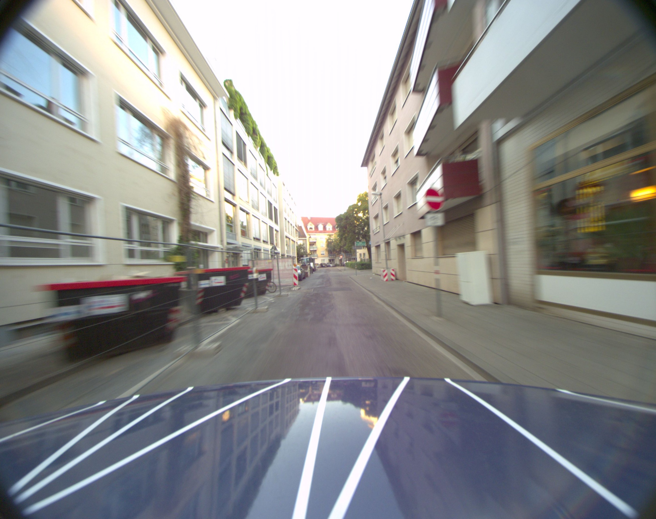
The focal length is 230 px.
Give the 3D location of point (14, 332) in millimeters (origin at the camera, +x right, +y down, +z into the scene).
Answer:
(-7069, 1584, 5179)

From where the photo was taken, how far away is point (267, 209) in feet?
90.4

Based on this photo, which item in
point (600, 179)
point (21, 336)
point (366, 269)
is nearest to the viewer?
point (600, 179)

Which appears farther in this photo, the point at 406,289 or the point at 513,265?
the point at 406,289

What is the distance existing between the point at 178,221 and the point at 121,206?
3.04m

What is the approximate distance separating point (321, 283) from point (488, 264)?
40.4ft

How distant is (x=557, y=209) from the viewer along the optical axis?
197 inches

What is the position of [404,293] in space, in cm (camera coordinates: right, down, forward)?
(335, 141, 1027)

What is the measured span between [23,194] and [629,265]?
1518cm

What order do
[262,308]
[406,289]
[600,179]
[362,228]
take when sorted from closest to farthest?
1. [600,179]
2. [262,308]
3. [406,289]
4. [362,228]

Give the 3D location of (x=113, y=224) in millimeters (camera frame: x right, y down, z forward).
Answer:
(-7235, -1259, 7707)

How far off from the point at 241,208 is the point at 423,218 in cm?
1527

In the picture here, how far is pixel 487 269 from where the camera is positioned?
6268 millimetres

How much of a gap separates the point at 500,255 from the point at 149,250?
45.5 ft

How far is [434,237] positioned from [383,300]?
3.42 m

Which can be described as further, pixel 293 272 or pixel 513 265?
pixel 293 272

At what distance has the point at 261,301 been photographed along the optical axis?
11059 mm

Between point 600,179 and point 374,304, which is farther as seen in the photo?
point 374,304

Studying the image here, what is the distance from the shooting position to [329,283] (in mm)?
17632

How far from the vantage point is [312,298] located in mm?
10825

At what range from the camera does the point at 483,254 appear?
6610mm

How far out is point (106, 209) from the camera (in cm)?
752

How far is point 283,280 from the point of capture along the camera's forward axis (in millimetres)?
14830
